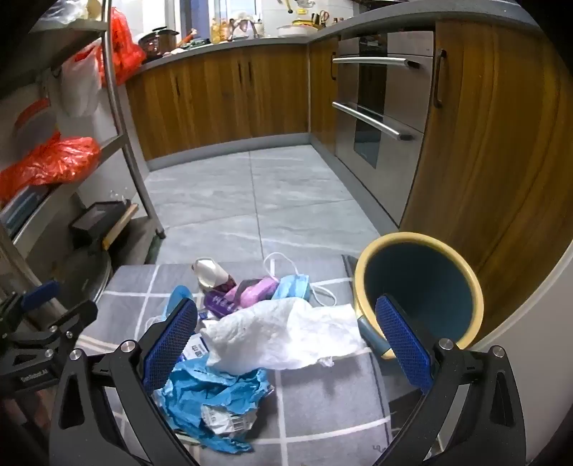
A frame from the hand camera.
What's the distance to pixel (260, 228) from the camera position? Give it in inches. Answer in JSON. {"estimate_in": 33.2}
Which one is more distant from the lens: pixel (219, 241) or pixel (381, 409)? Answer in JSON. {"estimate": "pixel (219, 241)"}
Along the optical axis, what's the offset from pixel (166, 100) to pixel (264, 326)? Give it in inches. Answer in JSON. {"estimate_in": -33.2}
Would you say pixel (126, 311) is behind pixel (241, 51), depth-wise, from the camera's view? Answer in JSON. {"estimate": false}
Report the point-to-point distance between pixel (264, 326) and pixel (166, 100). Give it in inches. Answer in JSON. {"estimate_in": 58.6}
